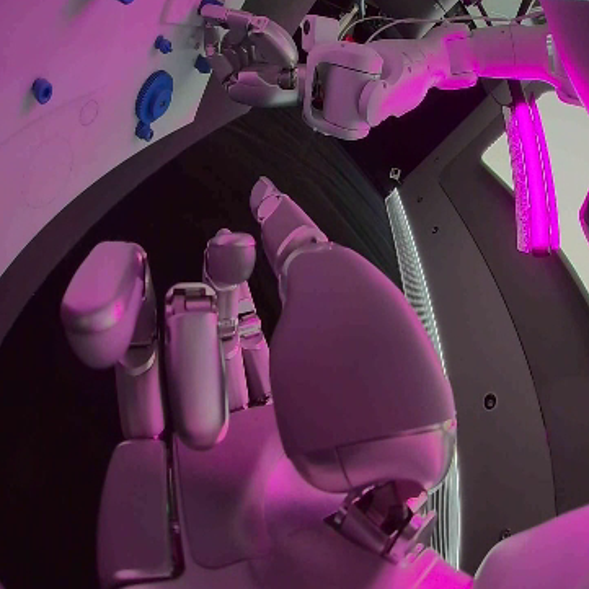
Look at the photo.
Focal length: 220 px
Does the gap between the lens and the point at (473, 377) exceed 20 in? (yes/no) yes
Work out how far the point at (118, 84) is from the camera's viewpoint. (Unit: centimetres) I'd estimate 13.6 cm.
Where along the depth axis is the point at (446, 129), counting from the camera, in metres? Roughly 2.260 m from the viewpoint.
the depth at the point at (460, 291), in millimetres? Roughly 1400 mm from the viewpoint.
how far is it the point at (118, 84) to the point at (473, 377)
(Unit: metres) Just about 1.690 m.
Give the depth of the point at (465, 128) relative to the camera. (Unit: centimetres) 201.6 cm from the camera.
